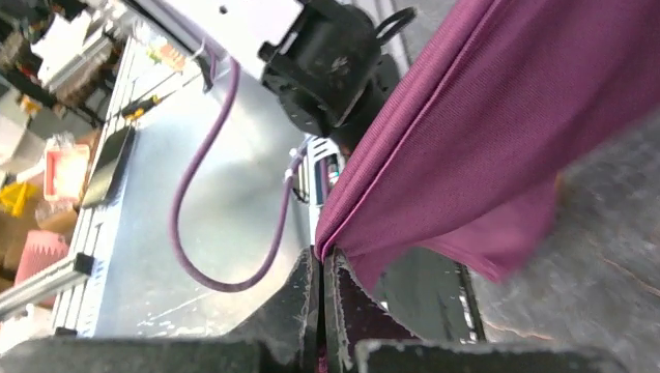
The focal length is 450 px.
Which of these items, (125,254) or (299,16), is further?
(125,254)

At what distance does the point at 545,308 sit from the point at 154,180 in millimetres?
536

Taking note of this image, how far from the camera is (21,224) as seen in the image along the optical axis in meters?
2.117

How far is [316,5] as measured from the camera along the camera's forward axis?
1.040ft

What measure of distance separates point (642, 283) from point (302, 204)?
28.7cm

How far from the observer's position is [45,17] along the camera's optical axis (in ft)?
3.637

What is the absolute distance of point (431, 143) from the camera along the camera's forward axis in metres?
0.126

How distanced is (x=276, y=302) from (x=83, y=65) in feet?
4.090

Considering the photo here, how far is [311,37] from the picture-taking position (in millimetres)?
320

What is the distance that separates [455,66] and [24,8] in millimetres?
1274

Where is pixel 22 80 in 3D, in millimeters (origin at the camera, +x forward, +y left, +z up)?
(2575, 1766, 609)

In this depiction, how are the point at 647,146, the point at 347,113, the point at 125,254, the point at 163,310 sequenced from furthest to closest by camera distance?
the point at 125,254
the point at 163,310
the point at 347,113
the point at 647,146

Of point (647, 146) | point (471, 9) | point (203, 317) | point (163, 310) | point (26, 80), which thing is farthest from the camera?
point (26, 80)

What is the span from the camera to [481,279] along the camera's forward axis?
31.3 centimetres

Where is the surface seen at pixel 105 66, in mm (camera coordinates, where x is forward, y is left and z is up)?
(1313, 654, 348)

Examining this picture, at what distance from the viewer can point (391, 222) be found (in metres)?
0.140

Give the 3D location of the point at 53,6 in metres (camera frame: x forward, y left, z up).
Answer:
(1.123, 0.687, 0.446)

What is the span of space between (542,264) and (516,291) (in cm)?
2.5

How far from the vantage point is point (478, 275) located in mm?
316

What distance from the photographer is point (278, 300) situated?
0.319 ft

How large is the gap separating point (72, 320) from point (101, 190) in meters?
0.205

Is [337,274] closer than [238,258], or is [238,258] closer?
[337,274]
